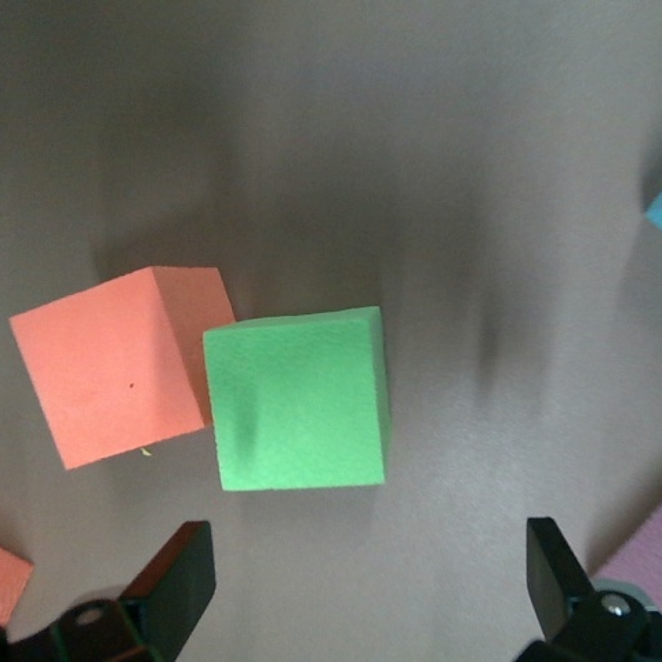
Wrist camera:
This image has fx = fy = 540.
If you traced a finger across the picture starting from its left side, would it hit the green block at 297,382 after the orange block at 113,352?
(A) no (B) yes
(B) yes
A curtain drawn sideways across the camera's view hides the orange block at 113,352 sooner than the green block at 297,382. Was it drawn from the left or right?
(A) right (B) left
(B) left
